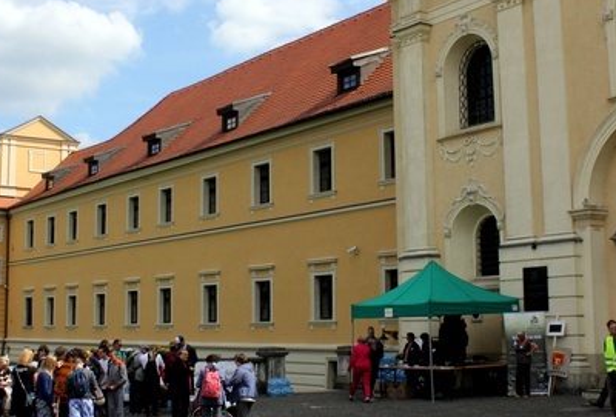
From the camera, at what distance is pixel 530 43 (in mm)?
22236

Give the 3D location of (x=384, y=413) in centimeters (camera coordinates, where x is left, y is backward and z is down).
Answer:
(-138, -1902, 371)

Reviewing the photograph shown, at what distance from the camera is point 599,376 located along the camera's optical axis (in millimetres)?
20538

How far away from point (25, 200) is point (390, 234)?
2989 cm

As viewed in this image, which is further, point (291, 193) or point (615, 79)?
point (291, 193)

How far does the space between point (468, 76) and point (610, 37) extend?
4.75 metres

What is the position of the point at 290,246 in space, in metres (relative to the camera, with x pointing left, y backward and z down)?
(0.56, -32.82, 1.21)

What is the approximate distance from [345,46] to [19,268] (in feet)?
83.6

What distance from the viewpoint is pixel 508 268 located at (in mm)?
22290

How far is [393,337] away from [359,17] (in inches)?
576

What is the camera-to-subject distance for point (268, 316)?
1323 inches

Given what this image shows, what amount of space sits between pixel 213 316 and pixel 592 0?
19714mm

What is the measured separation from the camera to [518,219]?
876 inches

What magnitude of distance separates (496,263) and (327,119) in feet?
29.6

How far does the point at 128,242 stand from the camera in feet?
138

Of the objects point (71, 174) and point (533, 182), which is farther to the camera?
point (71, 174)

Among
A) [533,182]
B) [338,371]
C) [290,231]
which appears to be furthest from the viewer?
[290,231]

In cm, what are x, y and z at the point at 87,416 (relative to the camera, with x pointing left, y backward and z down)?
(344, -1621, 323)

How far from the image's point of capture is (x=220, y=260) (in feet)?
119

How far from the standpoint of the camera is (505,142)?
22.7 m

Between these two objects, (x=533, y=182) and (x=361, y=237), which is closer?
(x=533, y=182)

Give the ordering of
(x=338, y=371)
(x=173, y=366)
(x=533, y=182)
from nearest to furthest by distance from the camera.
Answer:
(x=173, y=366) → (x=533, y=182) → (x=338, y=371)

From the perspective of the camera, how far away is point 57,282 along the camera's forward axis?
4828cm
